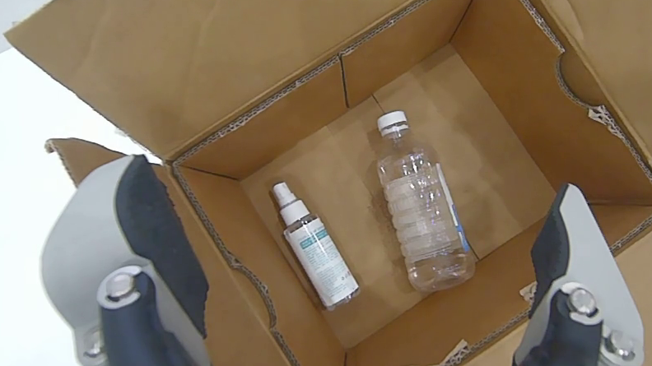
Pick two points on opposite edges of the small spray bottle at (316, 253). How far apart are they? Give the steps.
Real span ≈ 13.8 cm
Opposite edges: (276, 183), (345, 302)
Apparent span = √((345 − 276)² + (302 − 183)²) = 138 px
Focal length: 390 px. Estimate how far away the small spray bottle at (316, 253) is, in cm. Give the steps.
Distance = focal length × real span ÷ apparent span = 390 × 13.8 ÷ 138 = 39.0 cm
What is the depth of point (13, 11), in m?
1.081
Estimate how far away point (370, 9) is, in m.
0.278
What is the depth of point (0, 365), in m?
0.413
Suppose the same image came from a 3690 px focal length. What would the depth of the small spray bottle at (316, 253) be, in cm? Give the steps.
Distance = focal length × real span ÷ apparent span = 3690 × 13.8 ÷ 138 = 369.0 cm
